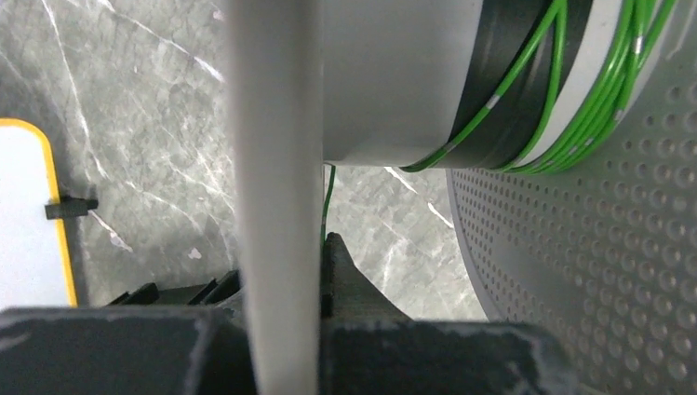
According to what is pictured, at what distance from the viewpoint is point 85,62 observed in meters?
0.34

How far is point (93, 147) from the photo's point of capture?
0.36 meters

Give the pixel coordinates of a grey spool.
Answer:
(392, 59)

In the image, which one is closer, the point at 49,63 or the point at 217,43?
the point at 217,43

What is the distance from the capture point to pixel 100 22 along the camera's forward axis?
1.074 ft

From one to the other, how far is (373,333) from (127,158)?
382mm

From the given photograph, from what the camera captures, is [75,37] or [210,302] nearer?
[210,302]

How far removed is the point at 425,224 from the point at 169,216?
0.748ft

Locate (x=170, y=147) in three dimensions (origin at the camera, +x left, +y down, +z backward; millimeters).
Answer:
(155, -44, -345)

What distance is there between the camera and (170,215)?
1.185ft

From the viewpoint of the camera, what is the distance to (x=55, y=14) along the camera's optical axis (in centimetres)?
33.1

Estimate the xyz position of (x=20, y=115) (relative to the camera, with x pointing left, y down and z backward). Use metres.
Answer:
(0.305, -0.076, -0.360)

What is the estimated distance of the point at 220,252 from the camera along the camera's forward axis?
363mm

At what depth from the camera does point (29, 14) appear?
13.19 inches

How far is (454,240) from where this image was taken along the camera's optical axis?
0.33m

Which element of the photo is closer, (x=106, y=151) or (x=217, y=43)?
(x=217, y=43)

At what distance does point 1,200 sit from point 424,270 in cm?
35.4

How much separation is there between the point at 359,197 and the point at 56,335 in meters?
0.30
